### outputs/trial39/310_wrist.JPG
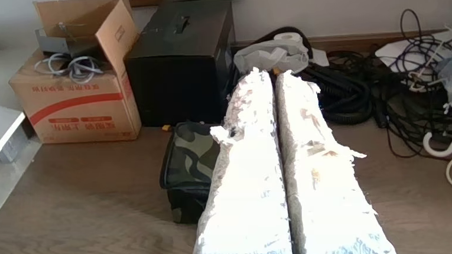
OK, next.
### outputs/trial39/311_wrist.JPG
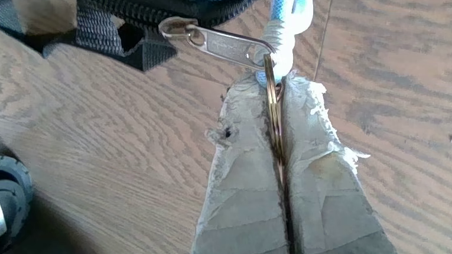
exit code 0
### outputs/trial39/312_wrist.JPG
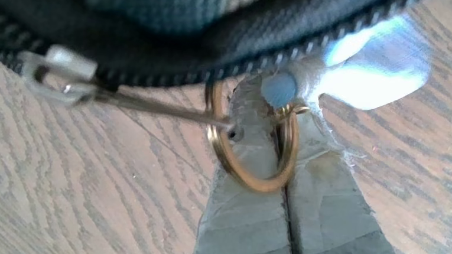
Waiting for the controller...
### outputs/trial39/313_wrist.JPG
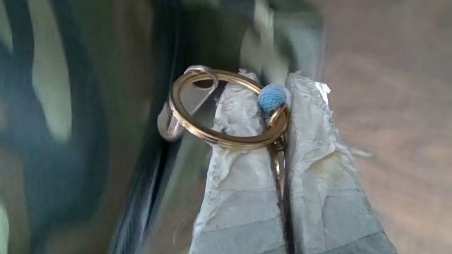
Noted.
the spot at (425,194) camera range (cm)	24.2
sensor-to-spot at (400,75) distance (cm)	23.8
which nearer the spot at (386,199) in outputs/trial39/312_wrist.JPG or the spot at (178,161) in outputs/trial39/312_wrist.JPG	spot at (386,199) in outputs/trial39/312_wrist.JPG
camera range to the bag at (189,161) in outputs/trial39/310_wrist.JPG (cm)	83.2
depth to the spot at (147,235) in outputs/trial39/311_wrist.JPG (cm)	45.7
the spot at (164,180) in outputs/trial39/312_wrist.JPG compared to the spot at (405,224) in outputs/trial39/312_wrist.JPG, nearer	spot at (405,224) in outputs/trial39/312_wrist.JPG
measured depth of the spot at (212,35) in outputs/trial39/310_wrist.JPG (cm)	109.2
